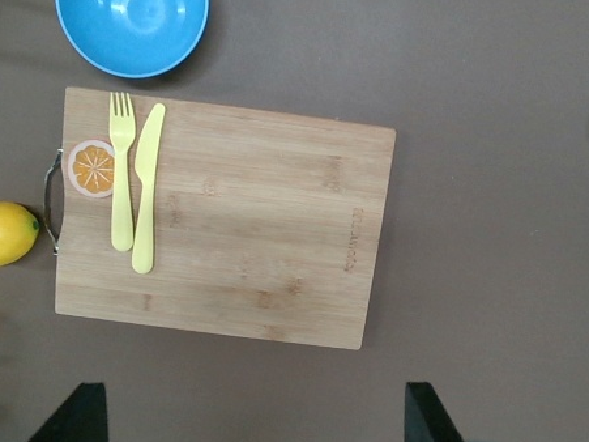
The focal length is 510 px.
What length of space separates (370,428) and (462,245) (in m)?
0.233

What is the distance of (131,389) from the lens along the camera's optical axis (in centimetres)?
56.8

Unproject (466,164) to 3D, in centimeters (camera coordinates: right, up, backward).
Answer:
(17.8, 5.9, -52.4)

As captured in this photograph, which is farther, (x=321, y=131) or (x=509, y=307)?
(x=509, y=307)

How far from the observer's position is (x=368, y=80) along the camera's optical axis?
504mm

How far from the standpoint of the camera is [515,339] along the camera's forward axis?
0.564 m

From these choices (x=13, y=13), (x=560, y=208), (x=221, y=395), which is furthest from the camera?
(x=221, y=395)

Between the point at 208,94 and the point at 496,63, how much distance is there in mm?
292

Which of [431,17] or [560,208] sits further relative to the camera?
[560,208]

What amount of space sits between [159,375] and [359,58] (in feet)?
1.320

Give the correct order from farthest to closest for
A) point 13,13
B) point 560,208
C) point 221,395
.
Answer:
1. point 221,395
2. point 560,208
3. point 13,13

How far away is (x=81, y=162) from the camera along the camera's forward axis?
50.0 centimetres

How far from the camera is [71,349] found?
0.558 m

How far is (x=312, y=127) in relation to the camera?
1.635 feet

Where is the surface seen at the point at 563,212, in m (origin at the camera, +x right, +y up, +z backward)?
(0.285, 0.009, -0.536)

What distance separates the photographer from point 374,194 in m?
0.513

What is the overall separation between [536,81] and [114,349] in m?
0.528

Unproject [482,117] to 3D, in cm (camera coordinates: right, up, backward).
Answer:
(19.2, 10.6, -51.4)

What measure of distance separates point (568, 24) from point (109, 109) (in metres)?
0.464

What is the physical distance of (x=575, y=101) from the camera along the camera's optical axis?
51.3 centimetres

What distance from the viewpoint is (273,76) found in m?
0.502

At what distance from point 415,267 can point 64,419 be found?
0.458 metres
